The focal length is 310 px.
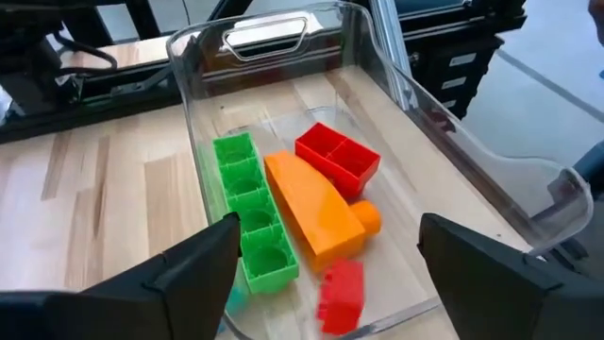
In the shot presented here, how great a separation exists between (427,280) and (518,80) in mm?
2040

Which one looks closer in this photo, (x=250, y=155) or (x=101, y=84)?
(x=250, y=155)

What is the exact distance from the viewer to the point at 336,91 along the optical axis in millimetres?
363

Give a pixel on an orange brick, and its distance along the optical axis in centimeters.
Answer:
(313,206), 21.3 centimeters

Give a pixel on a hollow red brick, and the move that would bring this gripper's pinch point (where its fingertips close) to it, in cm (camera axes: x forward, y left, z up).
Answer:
(338,159), offset (13.1, -1.6, 3.0)

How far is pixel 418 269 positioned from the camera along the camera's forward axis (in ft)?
0.718

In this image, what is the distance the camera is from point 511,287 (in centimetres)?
6.6

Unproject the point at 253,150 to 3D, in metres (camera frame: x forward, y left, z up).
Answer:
(0.241, 0.040, 0.017)

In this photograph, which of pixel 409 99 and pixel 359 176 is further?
pixel 409 99

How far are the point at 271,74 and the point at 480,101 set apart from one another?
1651 millimetres

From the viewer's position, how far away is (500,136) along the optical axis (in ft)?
4.868

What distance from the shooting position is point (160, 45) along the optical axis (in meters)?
0.423

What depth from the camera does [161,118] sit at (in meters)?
0.334

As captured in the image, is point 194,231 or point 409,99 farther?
point 409,99

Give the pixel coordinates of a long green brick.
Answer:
[247,212]

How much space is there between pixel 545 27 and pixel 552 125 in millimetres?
1078

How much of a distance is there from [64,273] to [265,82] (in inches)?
10.63

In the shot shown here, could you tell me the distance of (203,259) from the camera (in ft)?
0.247

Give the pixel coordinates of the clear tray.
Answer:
(396,71)

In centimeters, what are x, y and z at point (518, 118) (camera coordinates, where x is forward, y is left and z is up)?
(156.3, -110.3, 28.0)

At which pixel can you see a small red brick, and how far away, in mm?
[340,295], 174 mm

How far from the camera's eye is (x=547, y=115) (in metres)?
1.577
